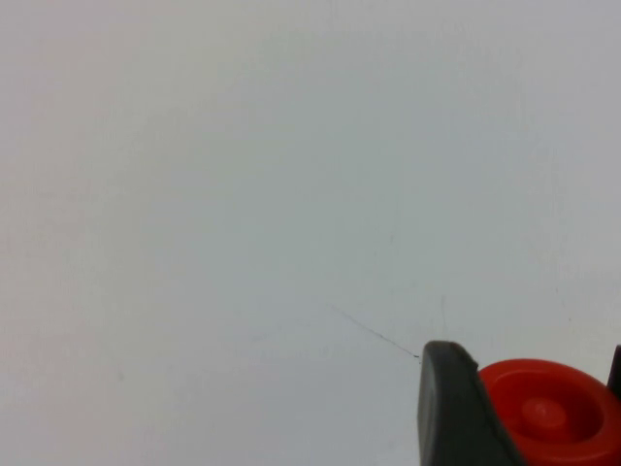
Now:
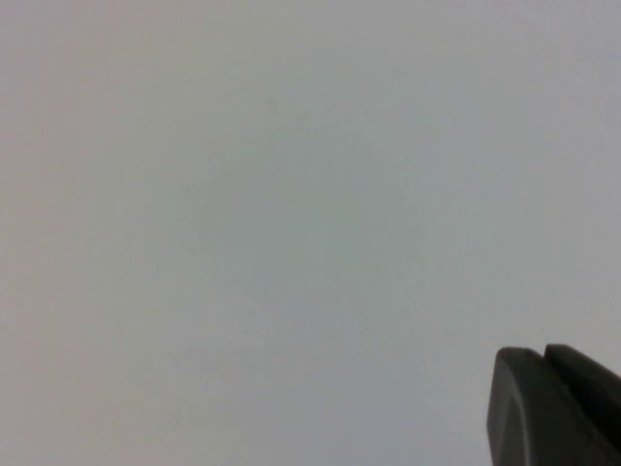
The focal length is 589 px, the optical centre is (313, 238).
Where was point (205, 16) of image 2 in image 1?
out of view
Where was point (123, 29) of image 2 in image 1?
out of view
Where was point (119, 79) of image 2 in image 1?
out of view
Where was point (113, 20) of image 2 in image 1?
out of view
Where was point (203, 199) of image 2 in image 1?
out of view
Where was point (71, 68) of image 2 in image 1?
out of view
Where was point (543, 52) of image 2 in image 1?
out of view
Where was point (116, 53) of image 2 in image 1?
out of view
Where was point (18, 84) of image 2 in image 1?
out of view
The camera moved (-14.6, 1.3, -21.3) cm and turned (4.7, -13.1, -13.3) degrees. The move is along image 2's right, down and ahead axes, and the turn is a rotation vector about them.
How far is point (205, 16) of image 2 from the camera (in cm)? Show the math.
Same point in image 1: out of view, so can't triangulate
Depth ≈ 31.8 cm
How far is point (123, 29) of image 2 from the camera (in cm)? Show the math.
Same point in image 1: out of view, so can't triangulate
Depth ≈ 31.7 cm
